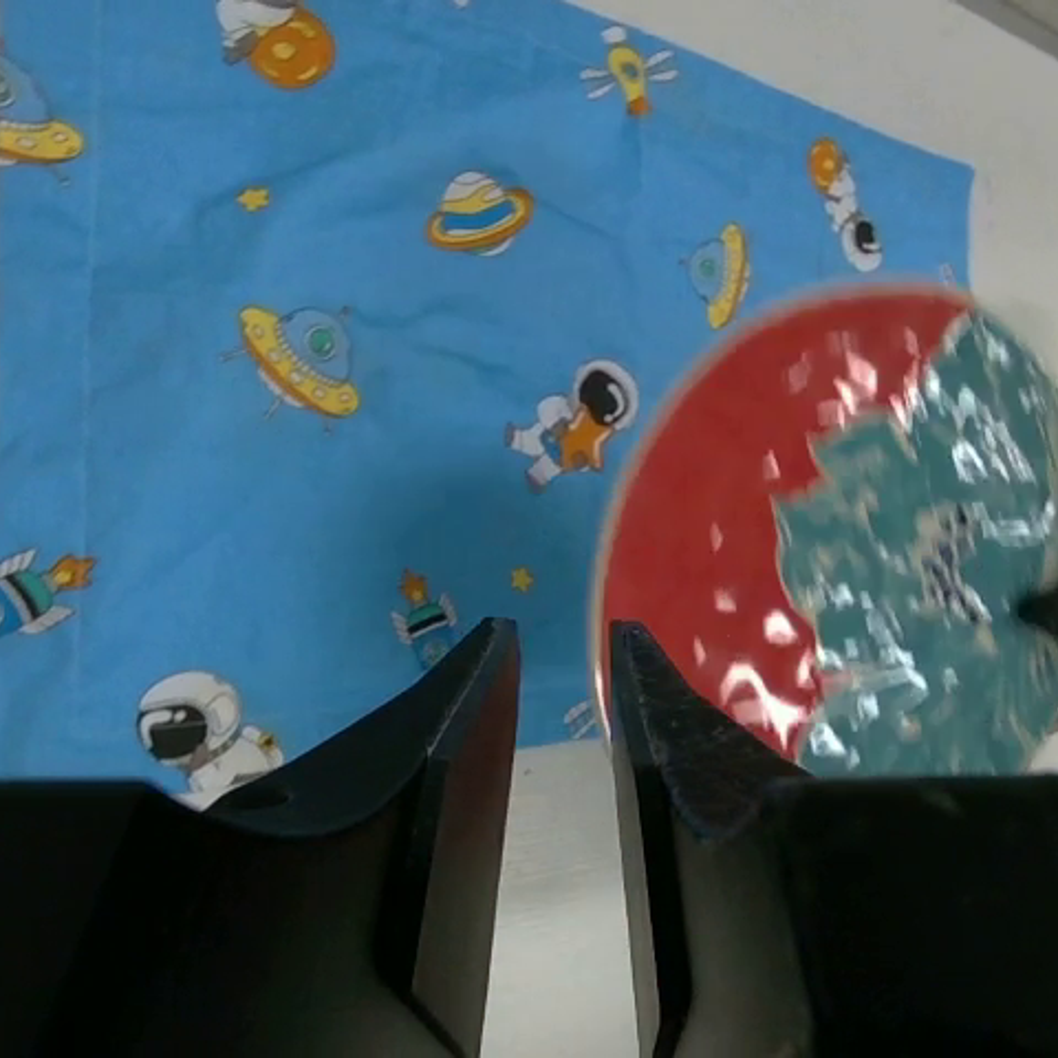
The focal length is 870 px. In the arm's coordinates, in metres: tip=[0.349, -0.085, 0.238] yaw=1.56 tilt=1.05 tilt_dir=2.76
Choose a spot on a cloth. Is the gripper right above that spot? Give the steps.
Cloth: at (362, 276)
Where the gripper would land: (271, 610)
Gap right in the image ≈ 0.033 m
Gap up in the image ≈ 0.138 m
Image right, in the arm's axes = (cos(yaw), sin(yaw)) = (cos(1.56), sin(1.56)) = (0.011, 1.000)
Image up, in the arm's axes = (-sin(yaw), cos(yaw)) = (-1.000, 0.011)
Move = gap right * image right + gap up * image up = 0.033 * (0.011, 1.000) + 0.138 * (-1.000, 0.011) = (-0.138, 0.035) m
New position = tip + move = (0.349, -0.085) + (-0.138, 0.035) = (0.211, -0.050) m
Length of the move = sqrt((-0.138)^2 + 0.035^2) = 0.142 m
Lined up (within 0.02 m)? 0.142 >= 0.02, so no
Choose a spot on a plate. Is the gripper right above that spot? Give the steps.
Plate: at (843, 501)
Where the gripper would land: (271, 610)
Gap right in the image ≈ 0.153 m
Gap up in the image ≈ 0.038 m
Image right, in the arm's axes = (cos(yaw), sin(yaw)) = (cos(1.56), sin(1.56)) = (0.011, 1.000)
Image up, in the arm's axes = (-sin(yaw), cos(yaw)) = (-1.000, 0.011)
Move = gap right * image right + gap up * image up = 0.153 * (0.011, 1.000) + 0.038 * (-1.000, 0.011) = (-0.036, 0.153) m
New position = tip + move = (0.349, -0.085) + (-0.036, 0.153) = (0.313, 0.068) m
Length of the move = sqrt((-0.036)^2 + 0.153^2) = 0.157 m
Lined up (within 0.02 m)? 0.157 >= 0.02, so no
